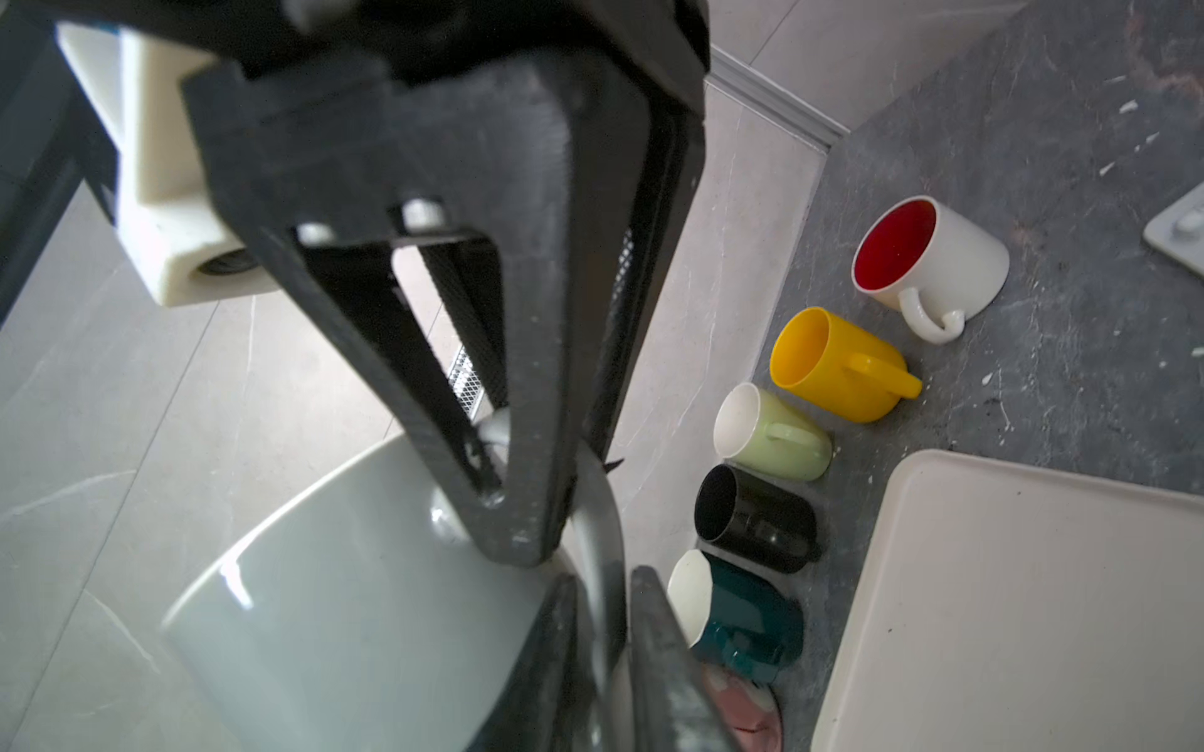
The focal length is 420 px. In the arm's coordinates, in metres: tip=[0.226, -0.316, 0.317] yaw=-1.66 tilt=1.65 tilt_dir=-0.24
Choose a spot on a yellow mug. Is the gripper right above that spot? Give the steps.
Yellow mug: at (841, 364)
Where the gripper would land: (598, 600)
Offset right in the image ~ 0.065 m
Offset up in the image ~ 0.276 m
Image right, in the arm's axes = (cos(yaw), sin(yaw)) = (cos(-1.66), sin(-1.66)) = (-0.089, -0.996)
Image up, in the arm's axes = (-sin(yaw), cos(yaw)) = (0.996, -0.089)
Move = offset right * image right + offset up * image up = 0.065 * (-0.089, -0.996) + 0.276 * (0.996, -0.089) = (0.269, -0.089) m
New position = tip + move = (0.226, -0.316) + (0.269, -0.089) = (0.495, -0.405) m
Distance to move = sqrt(0.269**2 + (-0.089)**2) = 0.283 m
Lined up (within 0.02 m)? 0.283 >= 0.02, so no
